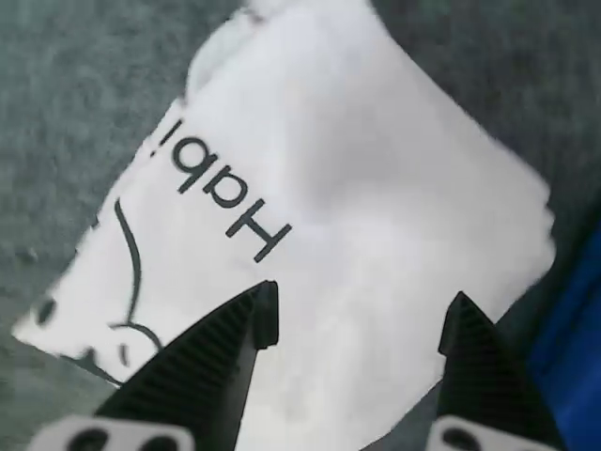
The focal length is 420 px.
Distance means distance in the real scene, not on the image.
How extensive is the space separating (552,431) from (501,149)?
0.12 m

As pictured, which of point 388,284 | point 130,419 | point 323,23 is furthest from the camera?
point 388,284

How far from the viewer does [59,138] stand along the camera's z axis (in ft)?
0.56

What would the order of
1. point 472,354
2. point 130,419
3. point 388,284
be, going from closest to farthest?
point 130,419 < point 472,354 < point 388,284

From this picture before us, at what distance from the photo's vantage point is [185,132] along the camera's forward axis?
0.17m

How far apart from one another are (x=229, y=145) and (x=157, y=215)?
43 mm

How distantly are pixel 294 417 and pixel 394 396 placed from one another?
4.8 cm

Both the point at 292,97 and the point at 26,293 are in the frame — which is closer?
the point at 292,97

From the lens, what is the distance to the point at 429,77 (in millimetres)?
161

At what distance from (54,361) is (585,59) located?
0.846 feet

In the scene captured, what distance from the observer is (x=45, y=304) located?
0.619 feet

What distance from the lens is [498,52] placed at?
0.517 feet

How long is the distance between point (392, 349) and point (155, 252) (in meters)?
0.11

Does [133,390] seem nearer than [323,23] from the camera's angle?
Yes

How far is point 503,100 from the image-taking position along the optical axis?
0.532 ft

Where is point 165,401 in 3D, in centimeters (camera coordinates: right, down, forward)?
(-2.8, 3.4, 8.3)

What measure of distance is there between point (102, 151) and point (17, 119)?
0.04m

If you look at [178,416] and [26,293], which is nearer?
[178,416]

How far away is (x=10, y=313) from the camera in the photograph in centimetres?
19.1

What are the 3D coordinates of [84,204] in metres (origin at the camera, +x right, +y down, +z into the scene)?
(-0.094, -0.009, 0.177)

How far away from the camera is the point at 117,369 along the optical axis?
0.635ft

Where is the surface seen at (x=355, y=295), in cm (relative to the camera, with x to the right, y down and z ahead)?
(2.0, 3.0, 18.3)

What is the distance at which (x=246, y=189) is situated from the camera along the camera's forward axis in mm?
173
